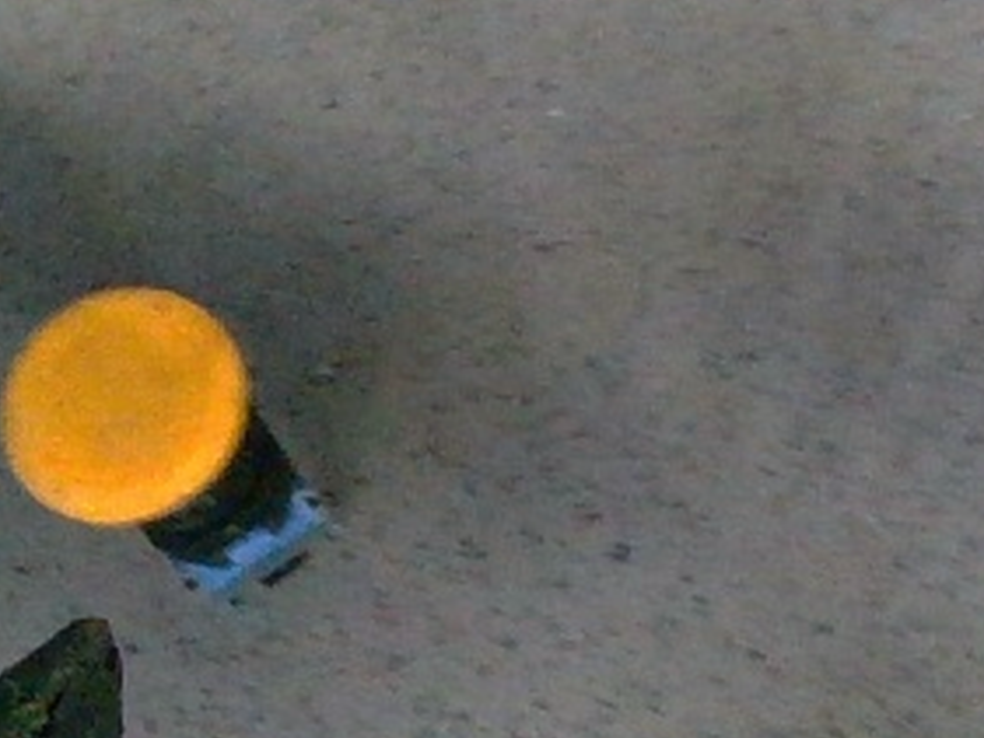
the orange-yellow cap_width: 3.8 cm
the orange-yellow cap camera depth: 21.2 cm
